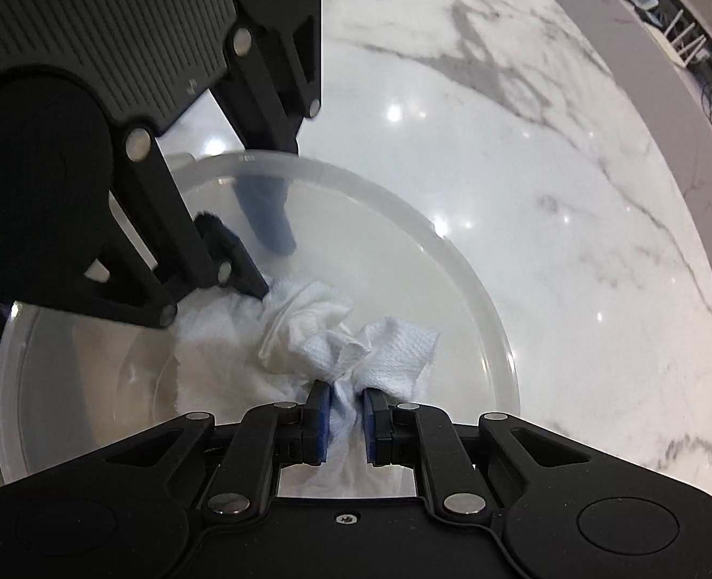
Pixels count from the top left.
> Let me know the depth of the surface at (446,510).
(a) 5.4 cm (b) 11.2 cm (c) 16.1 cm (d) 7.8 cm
a
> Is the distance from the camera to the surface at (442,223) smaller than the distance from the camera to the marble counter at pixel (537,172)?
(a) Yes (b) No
a
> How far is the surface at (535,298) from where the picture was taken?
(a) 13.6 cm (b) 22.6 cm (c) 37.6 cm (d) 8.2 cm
b
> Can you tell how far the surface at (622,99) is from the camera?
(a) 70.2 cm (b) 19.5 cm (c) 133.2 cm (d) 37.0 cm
d
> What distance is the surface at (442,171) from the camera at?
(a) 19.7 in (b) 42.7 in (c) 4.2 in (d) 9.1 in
d
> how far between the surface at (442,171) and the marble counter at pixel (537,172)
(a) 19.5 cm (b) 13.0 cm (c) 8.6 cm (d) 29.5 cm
c
